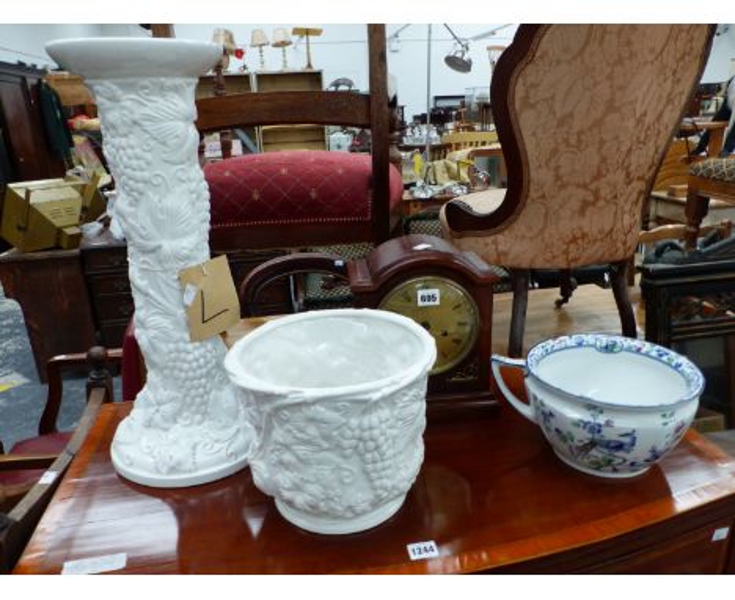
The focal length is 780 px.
The camera is separated from the spot at pixel <624, 385> by 1.24m.
Between the upholstered chair with patterned fabric at <577, 150> and the auction lot tag at <209, 299>, the distance is 1.05m.
Seen from the camera, the auction lot tag at <209, 299> lies at a depth of 1.16m.
The distance from the camera to the clock dial is 1.25m.
Relative to the white ceramic pedestal stand at <157, 252>, the upholstered chair with patterned fabric at <577, 150> is further back by 0.72m.
The distance between the lens and the spot at pixel <135, 209> is 1.11m.
Measured from the camera, the spot at pixel <157, 371> is 1.18m away.
